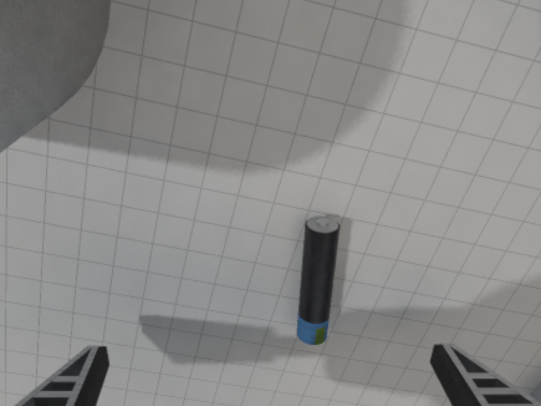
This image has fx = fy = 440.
Input: From where this photo was taken, how far away is the battery at <317, 279>?
Output: Around 139 millimeters.
Input: What's the distance to the spot at pixel <178, 156> from the camera position?
Output: Around 128 millimeters.
Input: In this picture, how far from the camera is the spot at pixel <307, 126>?
Output: Around 127 millimeters.
Input: Where along the depth axis is the spot at pixel <388, 223>, counting from the camera?
Output: Around 144 millimeters.
Input: Tell me if the spot at pixel <188, 24> is nearer to the camera than 60 millimeters.
Output: No.
Input: How much more distant from the viewpoint is the spot at pixel <0, 329> than the spot at pixel <69, 156>?
Output: Around 26 millimeters.
Input: Please report the distance between the lens and the spot at pixel <335, 47>.
Output: Around 118 millimeters.
